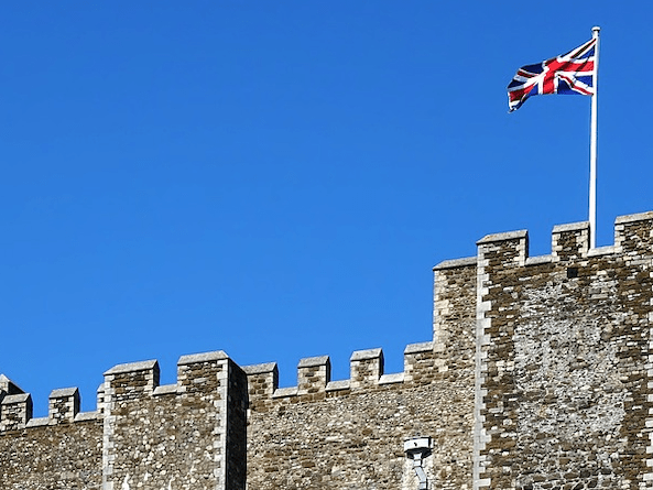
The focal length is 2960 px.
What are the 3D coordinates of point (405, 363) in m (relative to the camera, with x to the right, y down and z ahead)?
(1.99, 2.98, 74.18)

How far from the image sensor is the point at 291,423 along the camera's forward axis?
74.6 metres

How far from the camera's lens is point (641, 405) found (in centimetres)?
7022

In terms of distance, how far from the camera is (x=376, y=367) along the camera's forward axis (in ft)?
244

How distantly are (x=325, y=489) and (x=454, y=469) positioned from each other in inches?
134

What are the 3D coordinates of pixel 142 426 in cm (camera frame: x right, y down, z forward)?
(-466, 461, 7515)

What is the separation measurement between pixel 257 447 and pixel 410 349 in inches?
181

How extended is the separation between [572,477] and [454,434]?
12.5 ft

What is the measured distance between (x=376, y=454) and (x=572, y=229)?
738 centimetres

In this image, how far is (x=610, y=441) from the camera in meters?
70.2

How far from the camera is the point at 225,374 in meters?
74.8

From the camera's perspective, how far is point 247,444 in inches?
2946

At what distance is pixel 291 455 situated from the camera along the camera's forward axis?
243 ft

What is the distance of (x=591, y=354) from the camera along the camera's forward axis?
233 feet

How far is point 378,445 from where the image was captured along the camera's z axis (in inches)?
2893

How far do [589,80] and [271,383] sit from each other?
36.6 ft

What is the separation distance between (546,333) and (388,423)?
4764mm

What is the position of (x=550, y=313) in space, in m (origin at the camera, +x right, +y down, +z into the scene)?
(5.44, 1.66, 72.04)
